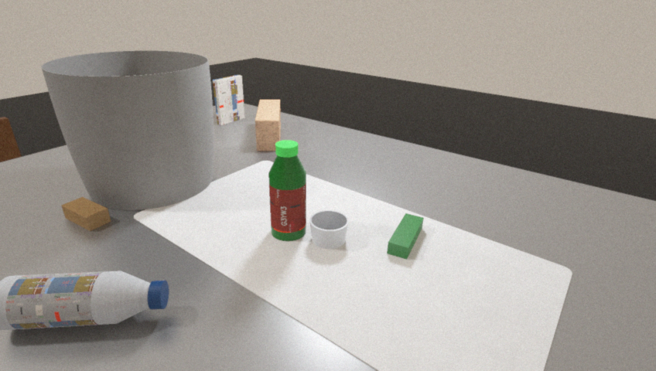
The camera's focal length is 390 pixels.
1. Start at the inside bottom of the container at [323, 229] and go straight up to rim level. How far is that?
Roughly 2.8 centimeters
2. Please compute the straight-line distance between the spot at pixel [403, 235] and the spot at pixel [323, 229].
Roughly 11.4 centimeters
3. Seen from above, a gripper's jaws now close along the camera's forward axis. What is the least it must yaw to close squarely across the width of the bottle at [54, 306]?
Roughly 6°
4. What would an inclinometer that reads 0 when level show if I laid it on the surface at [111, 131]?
Roughly 88°
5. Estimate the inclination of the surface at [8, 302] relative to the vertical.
Roughly 41°
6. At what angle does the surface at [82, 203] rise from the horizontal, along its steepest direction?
Roughly 0°
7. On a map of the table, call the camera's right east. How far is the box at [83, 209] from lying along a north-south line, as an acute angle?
Roughly 60°
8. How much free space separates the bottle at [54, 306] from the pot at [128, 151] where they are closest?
Roughly 19.9 centimeters
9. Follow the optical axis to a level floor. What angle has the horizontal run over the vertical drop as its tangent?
Roughly 63°
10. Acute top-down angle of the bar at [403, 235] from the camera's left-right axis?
Roughly 64°
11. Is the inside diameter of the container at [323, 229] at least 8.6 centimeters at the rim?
No
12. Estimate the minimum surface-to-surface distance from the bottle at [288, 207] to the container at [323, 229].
Roughly 0.9 centimeters
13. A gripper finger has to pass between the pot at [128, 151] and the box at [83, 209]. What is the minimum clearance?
Roughly 1.6 centimeters
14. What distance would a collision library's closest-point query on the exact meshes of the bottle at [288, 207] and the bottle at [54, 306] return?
Roughly 16.8 centimeters
